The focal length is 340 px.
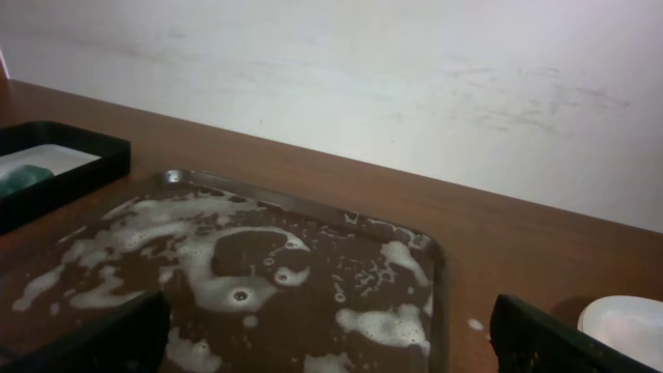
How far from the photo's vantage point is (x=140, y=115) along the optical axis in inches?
28.52

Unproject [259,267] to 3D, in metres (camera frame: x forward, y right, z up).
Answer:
(0.352, -0.072, -0.086)

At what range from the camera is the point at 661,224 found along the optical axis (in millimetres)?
535

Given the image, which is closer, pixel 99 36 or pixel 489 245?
pixel 489 245

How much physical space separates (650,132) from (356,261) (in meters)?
0.48

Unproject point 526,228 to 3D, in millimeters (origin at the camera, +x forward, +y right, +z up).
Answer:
(500, 297, -64)

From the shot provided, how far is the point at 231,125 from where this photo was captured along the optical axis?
27.65 inches

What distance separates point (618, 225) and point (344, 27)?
1.822ft

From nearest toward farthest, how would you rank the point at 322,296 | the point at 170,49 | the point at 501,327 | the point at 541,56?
the point at 501,327
the point at 322,296
the point at 541,56
the point at 170,49

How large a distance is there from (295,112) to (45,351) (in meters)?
0.61

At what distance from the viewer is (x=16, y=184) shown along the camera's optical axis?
0.39 metres

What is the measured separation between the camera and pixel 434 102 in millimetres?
562

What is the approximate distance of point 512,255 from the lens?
0.43 metres

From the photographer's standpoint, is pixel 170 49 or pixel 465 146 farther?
pixel 170 49

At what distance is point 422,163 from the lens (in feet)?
2.01

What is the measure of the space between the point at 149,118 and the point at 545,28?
28.94 inches

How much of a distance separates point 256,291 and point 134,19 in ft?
2.11

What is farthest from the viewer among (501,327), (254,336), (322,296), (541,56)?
(541,56)

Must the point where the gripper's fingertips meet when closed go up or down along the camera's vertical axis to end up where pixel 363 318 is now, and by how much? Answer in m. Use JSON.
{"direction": "down", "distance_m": 0.088}

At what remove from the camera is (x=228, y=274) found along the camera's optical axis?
0.34 m

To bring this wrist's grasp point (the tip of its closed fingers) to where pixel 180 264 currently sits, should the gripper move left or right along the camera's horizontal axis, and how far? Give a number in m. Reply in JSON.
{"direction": "left", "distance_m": 0.151}

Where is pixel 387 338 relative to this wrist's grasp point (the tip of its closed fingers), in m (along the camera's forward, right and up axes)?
(0.199, 0.052, -0.099)

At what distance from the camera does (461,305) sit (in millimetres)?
345

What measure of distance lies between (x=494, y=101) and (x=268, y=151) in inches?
15.60

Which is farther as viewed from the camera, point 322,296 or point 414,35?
point 414,35

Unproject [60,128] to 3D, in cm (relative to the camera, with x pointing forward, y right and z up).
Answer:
(52.9, -42.5, 9.0)

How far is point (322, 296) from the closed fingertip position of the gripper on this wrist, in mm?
244
